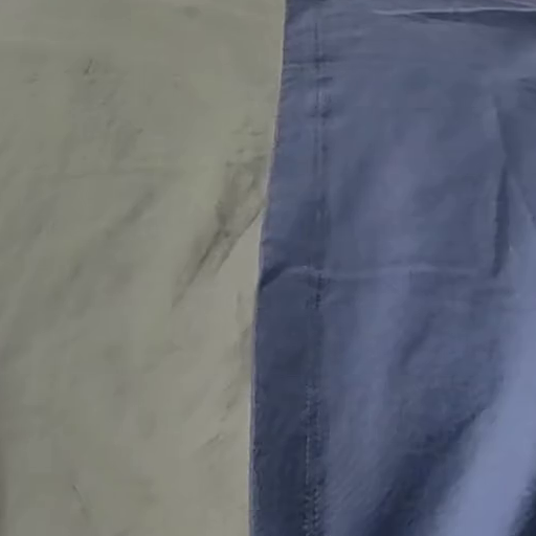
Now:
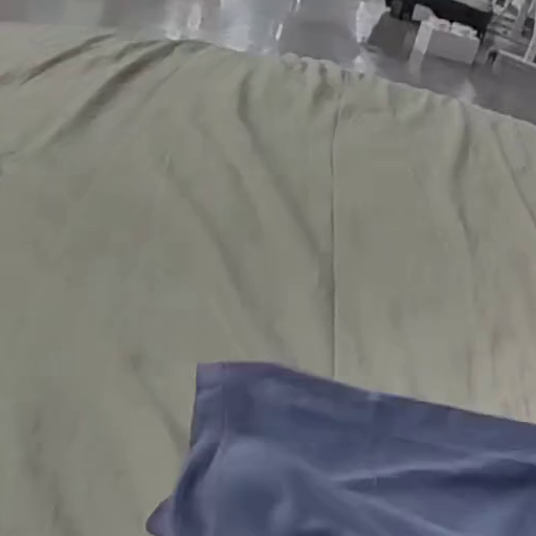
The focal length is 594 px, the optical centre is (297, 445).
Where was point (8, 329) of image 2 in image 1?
[56, 26]
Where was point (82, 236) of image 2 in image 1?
out of view
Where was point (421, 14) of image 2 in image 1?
out of view
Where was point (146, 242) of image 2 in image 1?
out of view
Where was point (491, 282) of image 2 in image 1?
out of view
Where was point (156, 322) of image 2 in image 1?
out of view
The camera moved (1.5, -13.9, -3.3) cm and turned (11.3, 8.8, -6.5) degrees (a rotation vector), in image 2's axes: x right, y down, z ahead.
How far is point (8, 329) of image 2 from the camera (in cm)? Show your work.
Match in image 1: (56, 26)
Lens distortion: too large to triangulate
Depth by eye ~ 33.4 cm
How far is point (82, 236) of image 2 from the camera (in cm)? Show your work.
Match in image 1: out of view, so can't triangulate
Depth by eye ~ 40.0 cm
